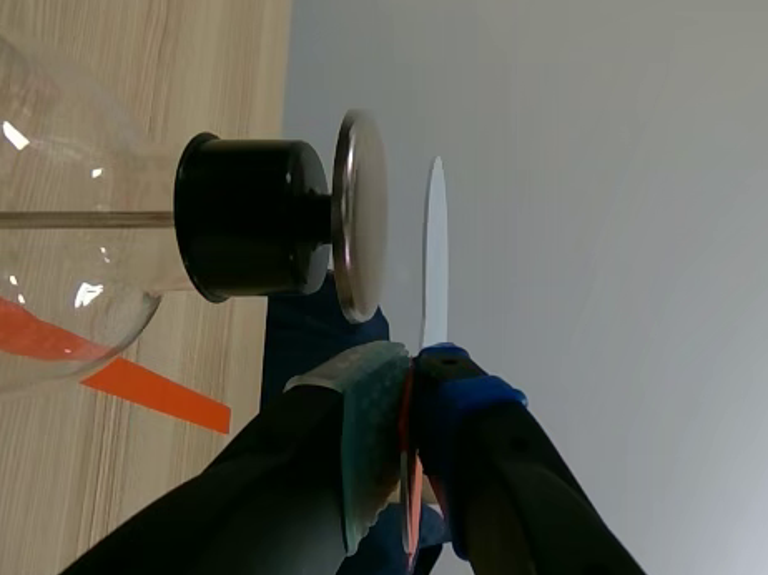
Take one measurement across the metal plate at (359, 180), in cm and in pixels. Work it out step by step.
Actual span ~ 4.4 cm
Edge pixels: (359, 112), (359, 321)
Span in the image = 321 - 112 = 209 px
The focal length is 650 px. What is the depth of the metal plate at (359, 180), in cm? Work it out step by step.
Distance = focal length * actual span / span in the image = 650 * 4.4 / 209 = 13.7 cm
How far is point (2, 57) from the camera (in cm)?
13.5
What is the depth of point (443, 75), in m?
0.780
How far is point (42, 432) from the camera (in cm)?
25.8
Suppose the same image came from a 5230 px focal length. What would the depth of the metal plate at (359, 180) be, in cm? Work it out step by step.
Distance = focal length * actual span / span in the image = 5230 * 4.4 / 209 = 110.1 cm
